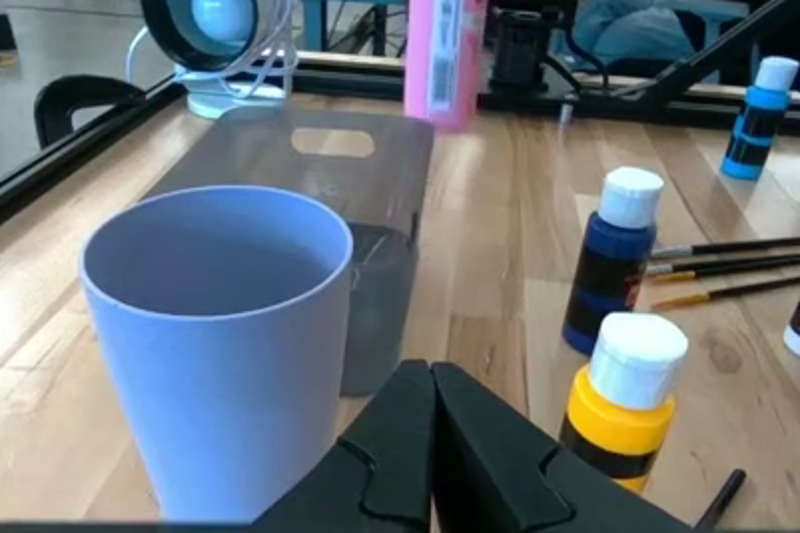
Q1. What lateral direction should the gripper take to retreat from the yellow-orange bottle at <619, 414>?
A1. left

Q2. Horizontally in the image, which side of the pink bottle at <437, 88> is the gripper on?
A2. left

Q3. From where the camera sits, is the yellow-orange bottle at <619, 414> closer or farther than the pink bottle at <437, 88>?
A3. closer

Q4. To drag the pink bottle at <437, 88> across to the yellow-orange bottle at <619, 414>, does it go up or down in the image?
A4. down

